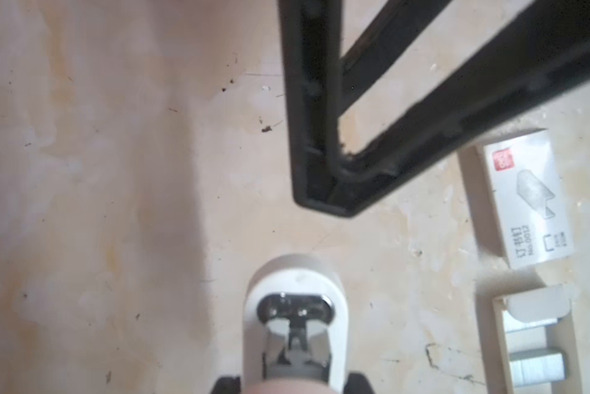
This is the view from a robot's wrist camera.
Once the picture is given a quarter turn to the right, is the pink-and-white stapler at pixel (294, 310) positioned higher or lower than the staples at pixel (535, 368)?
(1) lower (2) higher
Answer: (2) higher
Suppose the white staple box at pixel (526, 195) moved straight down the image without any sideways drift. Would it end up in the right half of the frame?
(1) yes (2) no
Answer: (1) yes
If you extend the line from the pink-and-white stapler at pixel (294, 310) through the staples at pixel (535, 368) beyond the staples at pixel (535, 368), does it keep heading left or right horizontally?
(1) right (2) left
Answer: (1) right
